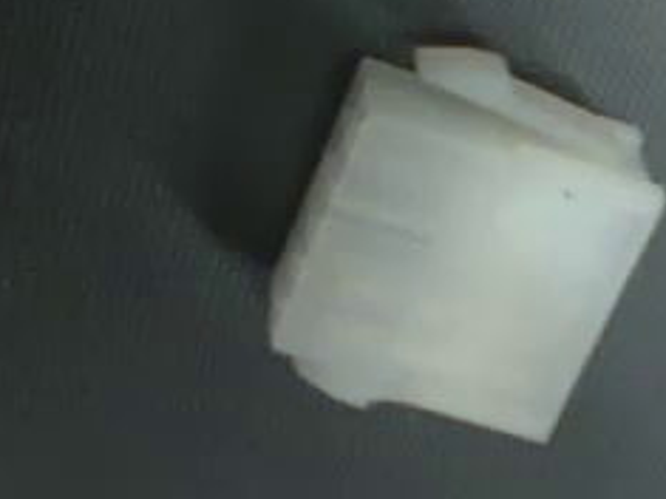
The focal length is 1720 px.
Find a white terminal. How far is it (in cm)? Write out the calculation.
Pixel: (474, 222)
Opposite edges: (402, 401), (532, 87)
Size in the image = sqrt((532 - 402)^2 + (401 - 87)^2) = 340 px
True size: about 2.8 cm
Distance from the camera = focal length * true size / size in the image = 1720 * 2.8 / 340 = 14.2 cm
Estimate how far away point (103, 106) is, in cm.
14.1
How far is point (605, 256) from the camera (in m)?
0.140
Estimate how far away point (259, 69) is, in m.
0.141
